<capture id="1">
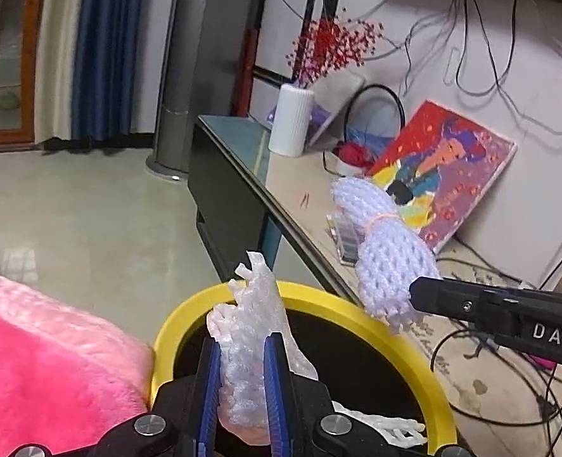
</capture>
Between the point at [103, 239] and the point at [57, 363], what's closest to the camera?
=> the point at [57, 363]
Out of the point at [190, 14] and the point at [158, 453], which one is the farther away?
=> The point at [190, 14] is the more distant one.
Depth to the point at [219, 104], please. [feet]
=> Roughly 6.1 feet from the viewpoint.
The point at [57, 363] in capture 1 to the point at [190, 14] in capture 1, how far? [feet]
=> My estimate is 5.7 feet.
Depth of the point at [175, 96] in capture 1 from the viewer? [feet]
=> It's 5.7 feet away.
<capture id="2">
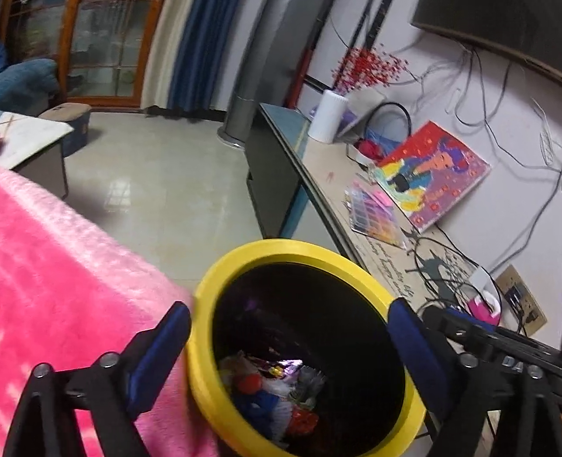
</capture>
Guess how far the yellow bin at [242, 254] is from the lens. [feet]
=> I'd say 0.9 feet.
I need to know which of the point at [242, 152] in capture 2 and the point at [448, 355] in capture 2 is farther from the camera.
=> That's the point at [242, 152] in capture 2.
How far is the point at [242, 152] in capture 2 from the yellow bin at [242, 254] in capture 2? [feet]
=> I'd say 5.1 feet.
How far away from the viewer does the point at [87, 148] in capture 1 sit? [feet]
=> It's roughly 6.6 feet from the lens.
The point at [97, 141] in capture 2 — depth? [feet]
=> Maybe 4.4 feet.
